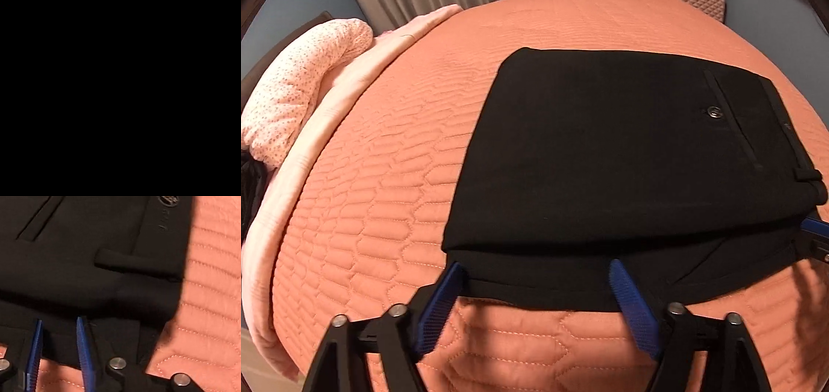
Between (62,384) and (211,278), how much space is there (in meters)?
0.14

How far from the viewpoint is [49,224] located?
14.5 cm

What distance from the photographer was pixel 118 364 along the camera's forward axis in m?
0.08

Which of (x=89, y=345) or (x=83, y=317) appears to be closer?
(x=89, y=345)

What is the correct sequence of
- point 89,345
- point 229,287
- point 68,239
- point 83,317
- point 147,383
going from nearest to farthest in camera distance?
point 147,383
point 89,345
point 83,317
point 68,239
point 229,287

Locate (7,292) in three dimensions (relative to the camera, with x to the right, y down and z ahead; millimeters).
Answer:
(-71, 0, 121)

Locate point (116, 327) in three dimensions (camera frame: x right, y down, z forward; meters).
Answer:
(-0.002, 0.019, 0.123)

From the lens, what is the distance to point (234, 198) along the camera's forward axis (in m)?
0.21

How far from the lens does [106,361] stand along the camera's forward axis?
3.28 inches

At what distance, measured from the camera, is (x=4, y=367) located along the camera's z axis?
0.221 feet

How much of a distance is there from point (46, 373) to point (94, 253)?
0.289ft

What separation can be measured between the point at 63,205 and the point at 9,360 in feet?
0.41

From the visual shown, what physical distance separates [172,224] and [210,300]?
6.7 cm

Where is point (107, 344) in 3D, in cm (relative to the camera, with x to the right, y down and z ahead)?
(-0.5, 2.2, 9.3)

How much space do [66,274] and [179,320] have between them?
8.8 cm

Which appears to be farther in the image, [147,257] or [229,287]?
[229,287]

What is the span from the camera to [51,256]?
130 mm

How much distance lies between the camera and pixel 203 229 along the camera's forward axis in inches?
7.41

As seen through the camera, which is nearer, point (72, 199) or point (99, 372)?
point (99, 372)

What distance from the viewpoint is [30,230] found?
0.14m

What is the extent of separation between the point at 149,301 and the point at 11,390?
0.08m

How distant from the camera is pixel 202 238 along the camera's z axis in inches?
7.24

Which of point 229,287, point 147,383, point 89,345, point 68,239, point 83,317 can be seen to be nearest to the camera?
point 147,383
